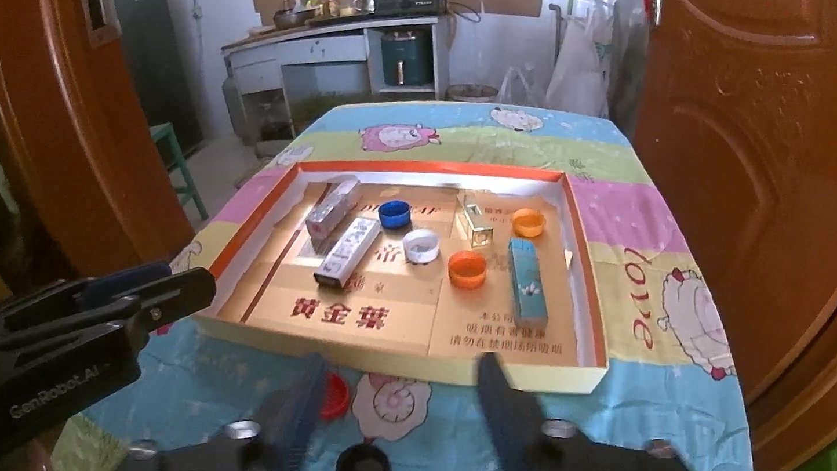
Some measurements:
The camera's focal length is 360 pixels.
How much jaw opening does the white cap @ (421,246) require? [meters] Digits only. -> 0.032
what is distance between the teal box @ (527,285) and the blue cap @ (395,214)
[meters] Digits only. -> 0.147
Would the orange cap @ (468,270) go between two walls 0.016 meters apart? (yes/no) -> no
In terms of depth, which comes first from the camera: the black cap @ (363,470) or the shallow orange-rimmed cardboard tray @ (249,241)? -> black cap
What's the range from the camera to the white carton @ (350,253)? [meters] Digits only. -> 0.293
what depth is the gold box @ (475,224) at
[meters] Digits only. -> 0.296
